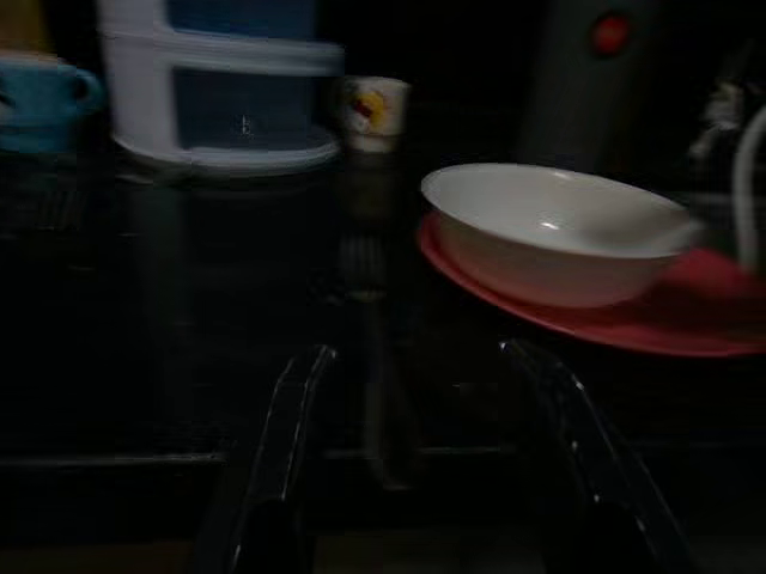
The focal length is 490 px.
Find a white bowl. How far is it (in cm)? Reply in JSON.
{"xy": [500, 203], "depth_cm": 35.7}
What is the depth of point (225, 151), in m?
0.472
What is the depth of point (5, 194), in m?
0.349
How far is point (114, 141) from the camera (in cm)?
50.5
